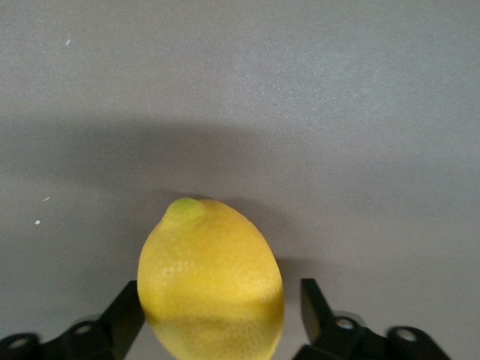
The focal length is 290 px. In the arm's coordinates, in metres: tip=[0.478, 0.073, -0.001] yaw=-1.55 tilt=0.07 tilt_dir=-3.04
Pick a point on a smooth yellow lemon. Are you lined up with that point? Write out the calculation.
Smooth yellow lemon: pixel (211, 280)
Going straight down, the gripper lands at: (222, 286)
Gap right in the picture ≈ -0.001 m
Gap up in the picture ≈ 0.029 m
Picture right, in the arm's axes = (cos(yaw), sin(yaw)) = (cos(-1.55), sin(-1.55)) = (0.021, -1.000)
Picture up, in the arm's axes = (-sin(yaw), cos(yaw)) = (1.000, 0.021)
Move = gap right × picture right + gap up × picture up = -0.001 × (0.021, -1.000) + 0.029 × (1.000, 0.021) = (0.029, 0.002) m
New position = tip + move = (0.478, 0.073) + (0.029, 0.002) = (0.507, 0.075) m
Length of the move = √(0.029² + 0.002²) = 0.029 m
Lined up (within 0.02 m)? 0.029 ≥ 0.02, so no
